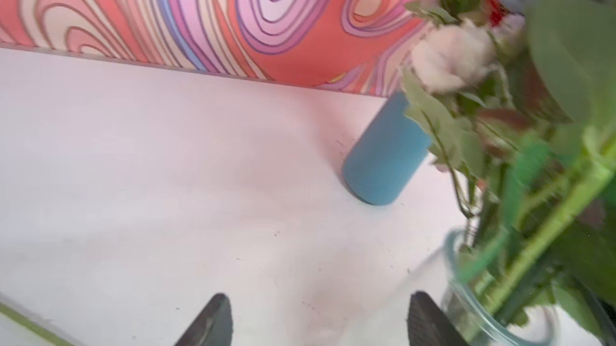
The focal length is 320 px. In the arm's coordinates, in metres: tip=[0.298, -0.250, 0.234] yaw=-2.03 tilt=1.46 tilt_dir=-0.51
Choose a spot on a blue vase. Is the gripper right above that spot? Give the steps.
Blue vase: pixel (384, 155)
Going straight down, the gripper lands: below the image
Error right in the image ≈ 0.161 m
Error up in the image ≈ 0.301 m
Image right, in the arm's axes = (cos(yaw), sin(yaw)) = (cos(-2.03), sin(-2.03)) = (-0.443, -0.896)
Image up, in the arm's axes = (-sin(yaw), cos(yaw)) = (0.896, -0.443)
Move = error right × image right + error up × image up = 0.161 × (-0.443, -0.896) + 0.301 × (0.896, -0.443) = (0.198, -0.278) m
Target = tip + move = (0.298, -0.250) + (0.198, -0.278) = (0.496, -0.528) m
Distance to move = √(0.198² + (-0.278)²) = 0.341 m
Lined up (within 0.02 m)? 0.341 ≥ 0.02, so no
